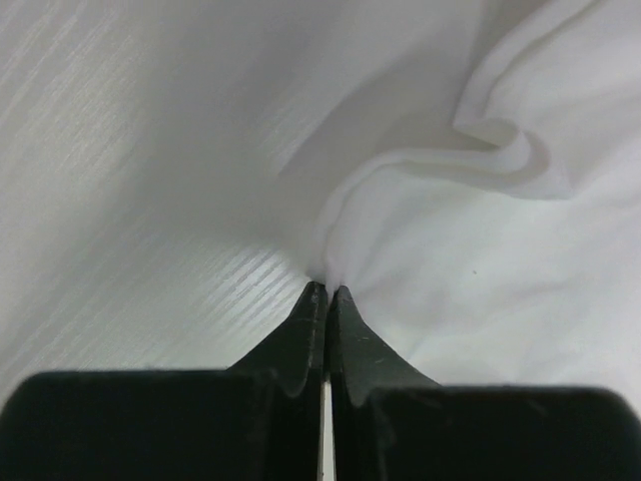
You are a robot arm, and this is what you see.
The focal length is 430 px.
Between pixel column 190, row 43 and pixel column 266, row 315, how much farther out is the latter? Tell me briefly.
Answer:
About 4.6 centimeters.
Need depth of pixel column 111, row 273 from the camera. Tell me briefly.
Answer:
14.9 centimeters from the camera.
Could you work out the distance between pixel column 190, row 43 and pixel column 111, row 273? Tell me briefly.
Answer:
Somewhere around 8.0 centimeters.
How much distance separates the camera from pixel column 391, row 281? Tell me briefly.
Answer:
17.4 centimeters, roughly.
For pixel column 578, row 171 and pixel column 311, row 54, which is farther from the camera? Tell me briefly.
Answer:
Pixel column 578, row 171 is farther.
